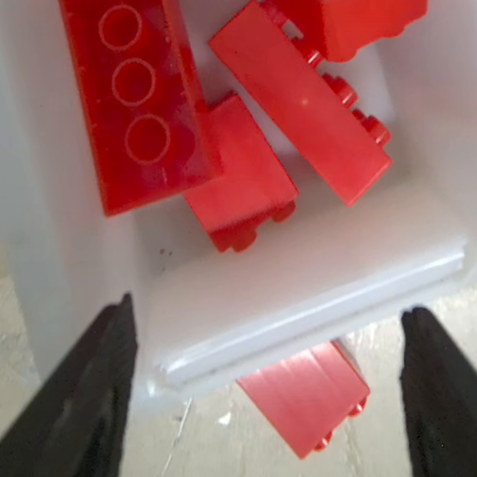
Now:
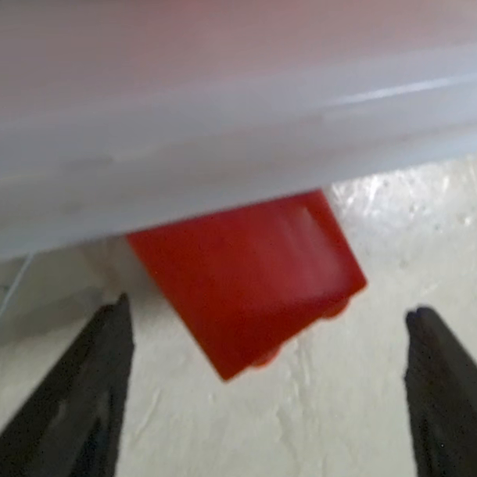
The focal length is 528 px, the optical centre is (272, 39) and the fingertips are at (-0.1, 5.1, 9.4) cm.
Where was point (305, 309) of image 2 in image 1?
[341, 408]
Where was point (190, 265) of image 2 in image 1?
[271, 393]
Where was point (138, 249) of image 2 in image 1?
[243, 388]
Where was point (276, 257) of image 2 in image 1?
[319, 380]
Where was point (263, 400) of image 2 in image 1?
out of view
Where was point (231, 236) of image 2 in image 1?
[291, 373]
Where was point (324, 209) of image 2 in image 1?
[343, 348]
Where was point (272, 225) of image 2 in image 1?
[314, 363]
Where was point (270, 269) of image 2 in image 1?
[316, 388]
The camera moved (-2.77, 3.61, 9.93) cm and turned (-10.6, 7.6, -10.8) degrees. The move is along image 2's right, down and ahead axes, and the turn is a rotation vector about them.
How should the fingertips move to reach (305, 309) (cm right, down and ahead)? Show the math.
In image 1: (341, 408)
Lens distortion: small, but non-square pixels can throw off triangulation
Depth by eye ~ 9.7 cm
Right of the camera ~ 0.6 cm
Down from the camera ~ 4.6 cm
Offset = (right, down, depth) - fingertips = (0.6, 4.6, 9.7) - (-0.1, 5.1, 9.4) = (0.7, -0.5, 0.3) cm
Between the fingers? yes
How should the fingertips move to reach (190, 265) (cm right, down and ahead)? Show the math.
In image 1: (271, 393)
Lens distortion: small, but non-square pixels can throw off triangulation
Depth by eye ~ 8.9 cm
Right of the camera ~ -1.4 cm
Down from the camera ~ 3.6 cm
Offset = (right, down, depth) - fingertips = (-1.4, 3.6, 8.9) - (-0.1, 5.1, 9.4) = (-1.3, -1.5, -0.5) cm
Between the fingers? maybe
